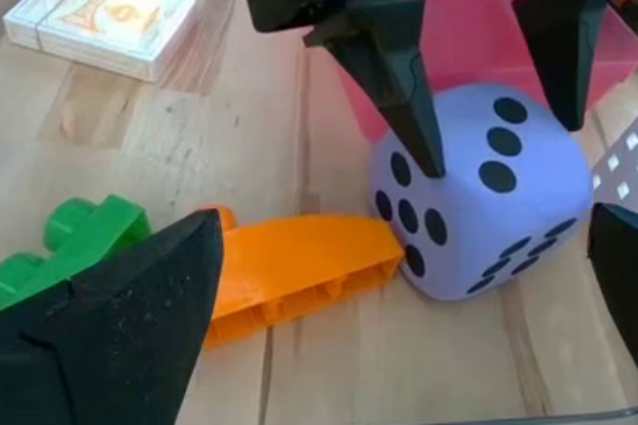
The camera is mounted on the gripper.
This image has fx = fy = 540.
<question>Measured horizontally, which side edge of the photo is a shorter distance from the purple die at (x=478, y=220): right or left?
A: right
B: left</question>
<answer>A: right</answer>
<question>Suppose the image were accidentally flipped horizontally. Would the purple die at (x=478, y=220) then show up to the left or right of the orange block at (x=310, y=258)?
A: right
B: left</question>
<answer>B: left</answer>
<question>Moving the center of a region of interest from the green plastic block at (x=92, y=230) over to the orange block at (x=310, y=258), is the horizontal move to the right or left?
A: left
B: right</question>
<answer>B: right</answer>
